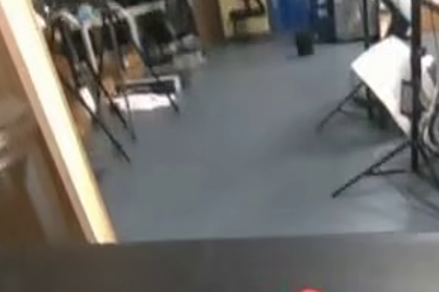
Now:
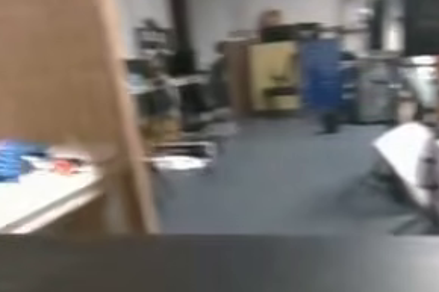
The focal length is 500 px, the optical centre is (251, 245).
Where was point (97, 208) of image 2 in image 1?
[17, 176]
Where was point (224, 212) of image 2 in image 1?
[193, 154]
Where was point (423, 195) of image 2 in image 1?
[404, 122]
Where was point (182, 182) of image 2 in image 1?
[145, 124]
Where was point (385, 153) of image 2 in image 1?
[362, 76]
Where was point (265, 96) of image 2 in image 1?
[232, 19]
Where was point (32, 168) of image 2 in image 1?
out of view
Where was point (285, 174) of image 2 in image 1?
[257, 106]
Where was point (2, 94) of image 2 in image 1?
out of view
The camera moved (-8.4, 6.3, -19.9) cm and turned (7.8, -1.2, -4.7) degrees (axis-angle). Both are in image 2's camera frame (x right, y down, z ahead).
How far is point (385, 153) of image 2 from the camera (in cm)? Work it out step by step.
In image 1: (362, 76)
Lens distortion: small
With the camera's turn undone = (362, 76) rotated by (-7.8, 1.2, 4.7) degrees = (379, 158)
Shift in x = 379 − 385 = -6 px, too small to triangulate
Depth ≈ 305.3 cm
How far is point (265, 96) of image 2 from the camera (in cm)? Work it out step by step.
In image 1: (232, 19)
Lens distortion: small
With the camera's turn undone = (232, 19) rotated by (-7.8, 1.2, 4.7) degrees = (258, 96)
Shift in x = 258 − 265 = -7 px, too small to triangulate
Depth ≈ 712.9 cm
